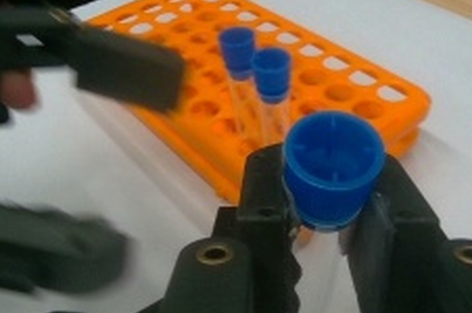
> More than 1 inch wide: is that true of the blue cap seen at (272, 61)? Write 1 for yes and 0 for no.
0
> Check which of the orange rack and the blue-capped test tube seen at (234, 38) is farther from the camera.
orange rack
